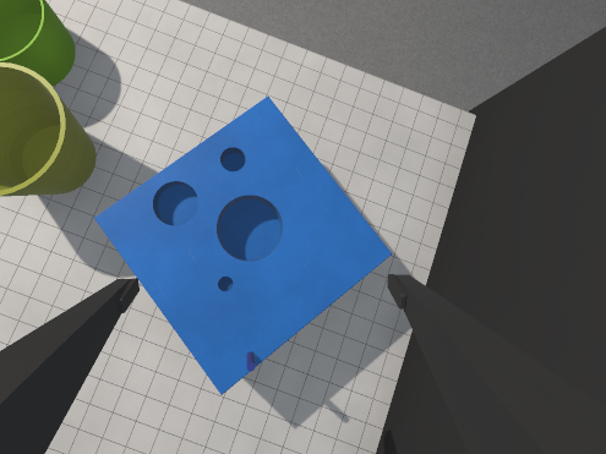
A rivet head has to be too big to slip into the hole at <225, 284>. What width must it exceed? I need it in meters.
0.010 m
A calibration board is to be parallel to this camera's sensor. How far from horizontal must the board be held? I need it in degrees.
9°
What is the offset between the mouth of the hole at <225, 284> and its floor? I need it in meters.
0.007 m
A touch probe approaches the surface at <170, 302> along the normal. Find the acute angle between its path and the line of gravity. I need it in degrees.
0°
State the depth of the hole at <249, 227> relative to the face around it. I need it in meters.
0.022 m
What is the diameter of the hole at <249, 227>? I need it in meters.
0.044 m
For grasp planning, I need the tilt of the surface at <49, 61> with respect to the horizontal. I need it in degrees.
87°
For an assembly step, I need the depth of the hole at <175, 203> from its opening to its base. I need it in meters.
0.013 m
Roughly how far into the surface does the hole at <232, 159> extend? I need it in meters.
0.016 m
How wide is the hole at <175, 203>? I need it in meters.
0.029 m
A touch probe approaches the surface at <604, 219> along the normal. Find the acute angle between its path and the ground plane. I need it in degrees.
0°
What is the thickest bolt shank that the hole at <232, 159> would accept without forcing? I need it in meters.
0.017 m
